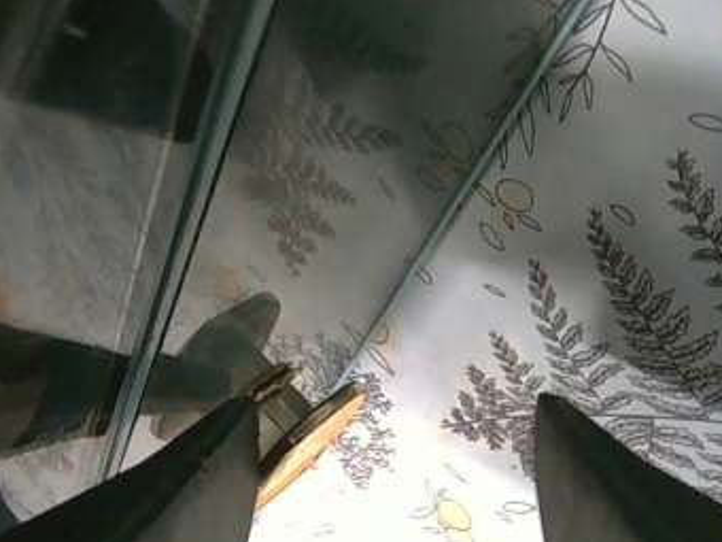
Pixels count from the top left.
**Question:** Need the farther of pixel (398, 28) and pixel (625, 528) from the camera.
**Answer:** pixel (398, 28)

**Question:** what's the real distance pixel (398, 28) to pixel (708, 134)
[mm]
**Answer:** 62

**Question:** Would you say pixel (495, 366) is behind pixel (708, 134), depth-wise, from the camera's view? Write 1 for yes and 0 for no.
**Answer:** 1

